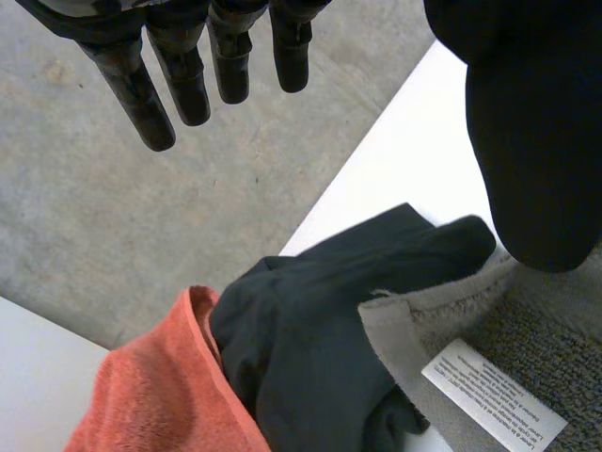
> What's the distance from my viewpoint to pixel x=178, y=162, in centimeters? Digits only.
55.6
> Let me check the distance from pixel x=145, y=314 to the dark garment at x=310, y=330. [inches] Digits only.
18.8
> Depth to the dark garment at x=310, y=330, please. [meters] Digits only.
0.205
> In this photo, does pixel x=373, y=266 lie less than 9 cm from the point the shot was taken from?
No.
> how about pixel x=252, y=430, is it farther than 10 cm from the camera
Yes.
